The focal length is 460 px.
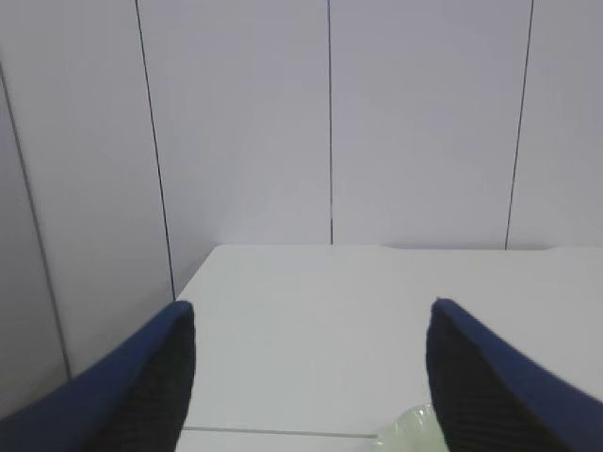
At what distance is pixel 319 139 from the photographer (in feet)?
3.371

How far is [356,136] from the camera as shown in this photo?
3.339 ft

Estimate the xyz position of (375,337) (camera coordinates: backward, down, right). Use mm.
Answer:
(-731, 200, 115)

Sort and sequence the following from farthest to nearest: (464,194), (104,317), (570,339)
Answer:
(104,317) > (464,194) > (570,339)

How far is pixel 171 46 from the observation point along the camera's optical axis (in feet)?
3.219

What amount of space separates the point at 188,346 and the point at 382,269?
2.917 ft

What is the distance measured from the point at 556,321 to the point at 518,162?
382mm

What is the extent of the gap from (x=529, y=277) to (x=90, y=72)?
1.007m

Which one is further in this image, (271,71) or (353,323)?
(271,71)

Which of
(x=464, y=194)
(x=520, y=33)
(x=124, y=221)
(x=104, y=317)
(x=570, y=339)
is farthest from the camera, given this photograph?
(x=104, y=317)

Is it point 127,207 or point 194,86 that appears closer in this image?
point 194,86

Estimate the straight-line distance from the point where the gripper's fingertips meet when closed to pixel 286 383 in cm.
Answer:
54.7

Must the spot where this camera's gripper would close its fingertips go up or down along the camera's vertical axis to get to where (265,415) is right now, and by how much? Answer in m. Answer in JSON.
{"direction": "down", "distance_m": 0.217}

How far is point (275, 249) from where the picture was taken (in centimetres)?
110.1

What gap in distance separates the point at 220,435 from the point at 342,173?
641 mm

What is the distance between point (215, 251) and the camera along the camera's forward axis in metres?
1.097

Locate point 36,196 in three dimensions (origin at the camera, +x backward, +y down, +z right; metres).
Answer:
(-1.118, -0.034, -0.636)

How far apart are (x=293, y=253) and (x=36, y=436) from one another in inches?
39.81

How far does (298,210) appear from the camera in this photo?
3.572 ft

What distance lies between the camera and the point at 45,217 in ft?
3.730

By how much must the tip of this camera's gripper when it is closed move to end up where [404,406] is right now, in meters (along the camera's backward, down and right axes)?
(-0.464, 0.210, 0.126)

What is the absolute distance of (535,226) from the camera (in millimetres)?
1056

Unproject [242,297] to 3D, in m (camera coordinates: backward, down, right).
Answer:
(-0.873, 0.163, -0.112)

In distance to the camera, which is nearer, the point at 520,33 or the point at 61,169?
the point at 520,33

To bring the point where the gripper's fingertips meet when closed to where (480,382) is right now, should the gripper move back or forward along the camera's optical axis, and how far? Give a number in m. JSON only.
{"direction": "back", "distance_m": 0.032}

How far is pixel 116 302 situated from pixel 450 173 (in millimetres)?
894

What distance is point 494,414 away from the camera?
8.3cm
